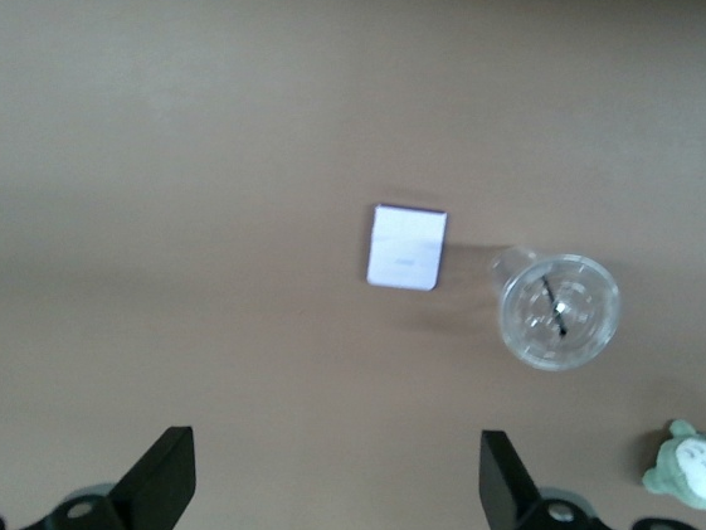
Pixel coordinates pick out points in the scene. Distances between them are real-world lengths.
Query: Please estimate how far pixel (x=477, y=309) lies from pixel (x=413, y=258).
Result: 10 cm.
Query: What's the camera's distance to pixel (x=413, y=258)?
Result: 52 cm.
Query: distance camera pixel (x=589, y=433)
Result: 57 cm.
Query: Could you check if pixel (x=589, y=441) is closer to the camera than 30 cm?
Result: No.
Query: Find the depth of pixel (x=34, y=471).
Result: 62 cm.
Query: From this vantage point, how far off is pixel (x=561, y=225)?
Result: 52 cm.
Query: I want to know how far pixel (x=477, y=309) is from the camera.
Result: 54 cm.
